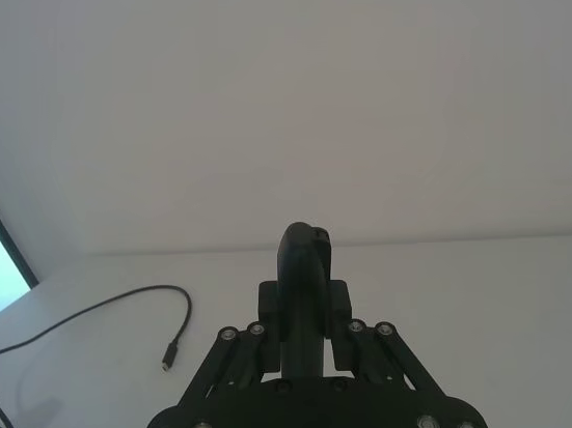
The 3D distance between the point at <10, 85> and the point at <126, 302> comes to 346 mm.
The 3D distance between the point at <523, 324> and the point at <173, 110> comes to 449 mm.
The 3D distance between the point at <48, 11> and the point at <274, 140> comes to 320 mm.
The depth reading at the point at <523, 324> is 371 mm.
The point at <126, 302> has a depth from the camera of 534 mm.
